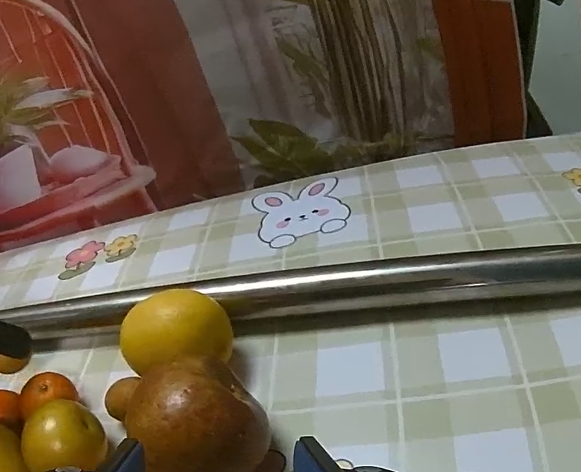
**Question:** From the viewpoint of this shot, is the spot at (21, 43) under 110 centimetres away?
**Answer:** Yes

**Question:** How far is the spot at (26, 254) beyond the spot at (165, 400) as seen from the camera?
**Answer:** by 27.7 centimetres

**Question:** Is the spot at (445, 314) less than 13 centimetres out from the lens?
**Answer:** No

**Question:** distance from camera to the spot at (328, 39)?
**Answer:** 52.8 centimetres.

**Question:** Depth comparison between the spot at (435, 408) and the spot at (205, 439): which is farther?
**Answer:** The spot at (435, 408) is further.

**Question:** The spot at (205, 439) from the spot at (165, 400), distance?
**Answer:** Close to 2.3 centimetres.

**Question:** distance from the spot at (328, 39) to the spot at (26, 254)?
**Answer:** Around 40.8 centimetres.

